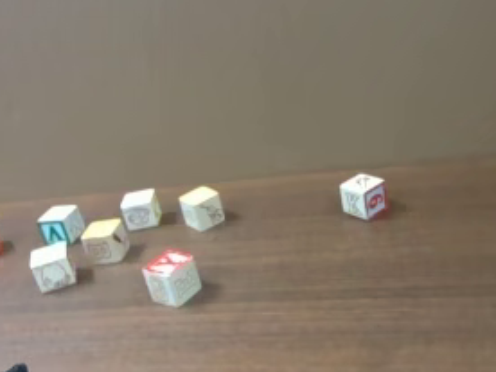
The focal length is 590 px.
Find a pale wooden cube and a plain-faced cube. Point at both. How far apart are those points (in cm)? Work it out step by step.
Pale wooden cube: at (202, 207), depth ≈ 55.4 cm
Plain-faced cube: at (362, 191), depth ≈ 52.0 cm
Offset across the image ≈ 15.0 cm
Depth offset = 55.4 - 52.0 = 3.4 cm
Distance = √(offset across the image² + depth offset²) = √(15.0² + 3.4²) = 15.4 cm
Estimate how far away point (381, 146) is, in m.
0.626
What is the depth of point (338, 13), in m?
0.571
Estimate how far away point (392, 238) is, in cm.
49.5
